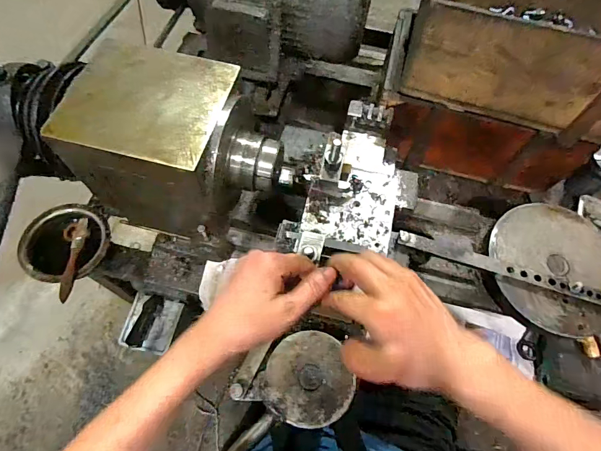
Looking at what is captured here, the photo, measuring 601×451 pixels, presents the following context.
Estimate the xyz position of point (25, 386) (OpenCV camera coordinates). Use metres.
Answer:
(-0.903, 0.531, 1.222)

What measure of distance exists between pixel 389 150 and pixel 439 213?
123 mm

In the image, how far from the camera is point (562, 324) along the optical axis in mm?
483

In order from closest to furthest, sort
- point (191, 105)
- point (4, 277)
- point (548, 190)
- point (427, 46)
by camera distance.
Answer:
point (191, 105) → point (427, 46) → point (548, 190) → point (4, 277)

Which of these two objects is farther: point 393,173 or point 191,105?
point 393,173

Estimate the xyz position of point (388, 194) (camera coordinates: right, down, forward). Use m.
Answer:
(0.117, -0.041, 0.492)

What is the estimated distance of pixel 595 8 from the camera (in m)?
0.605

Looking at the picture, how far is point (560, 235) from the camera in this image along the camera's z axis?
540 mm

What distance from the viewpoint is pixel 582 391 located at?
0.591 meters

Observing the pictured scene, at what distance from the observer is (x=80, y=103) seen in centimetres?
40.1

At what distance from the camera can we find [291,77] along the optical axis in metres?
0.715

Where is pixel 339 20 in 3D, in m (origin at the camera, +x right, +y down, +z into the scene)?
(0.062, -0.328, 0.593)

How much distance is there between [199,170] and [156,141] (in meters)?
0.053

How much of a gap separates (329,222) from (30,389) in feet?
4.293

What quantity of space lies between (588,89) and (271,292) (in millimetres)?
519

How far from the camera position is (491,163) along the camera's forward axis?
26.34 inches

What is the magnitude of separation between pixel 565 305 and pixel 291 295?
0.413 m

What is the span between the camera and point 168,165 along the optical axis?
0.380 meters

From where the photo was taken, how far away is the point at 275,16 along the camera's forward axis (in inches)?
22.49

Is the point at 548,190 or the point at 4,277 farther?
the point at 4,277

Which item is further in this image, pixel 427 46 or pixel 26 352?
pixel 26 352

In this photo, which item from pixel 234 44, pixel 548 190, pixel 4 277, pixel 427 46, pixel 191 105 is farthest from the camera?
pixel 4 277

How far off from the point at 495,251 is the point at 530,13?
0.431 meters
